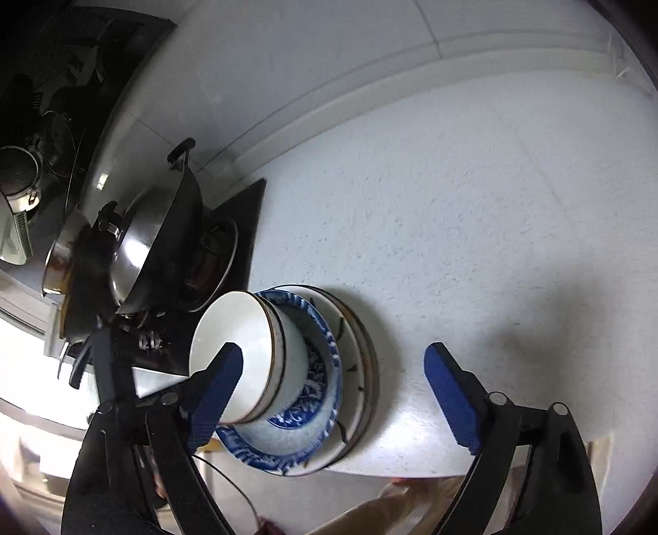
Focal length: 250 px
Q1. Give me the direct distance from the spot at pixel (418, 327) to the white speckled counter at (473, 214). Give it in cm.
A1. The spot at pixel (418, 327) and the white speckled counter at (473, 214) sit about 13.3 cm from each other.

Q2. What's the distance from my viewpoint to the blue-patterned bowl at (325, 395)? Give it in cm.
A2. The blue-patterned bowl at (325, 395) has a depth from the camera of 19.3 cm.

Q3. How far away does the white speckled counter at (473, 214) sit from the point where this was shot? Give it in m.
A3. The white speckled counter at (473, 214) appears at a camera distance of 0.230 m.

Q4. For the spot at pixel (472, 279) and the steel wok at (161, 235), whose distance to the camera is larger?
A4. In this photo, of the spot at pixel (472, 279) and the steel wok at (161, 235), the more distant one is the steel wok at (161, 235).

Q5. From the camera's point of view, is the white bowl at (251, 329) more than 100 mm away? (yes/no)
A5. yes

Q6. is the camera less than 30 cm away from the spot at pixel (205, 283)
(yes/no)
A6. no

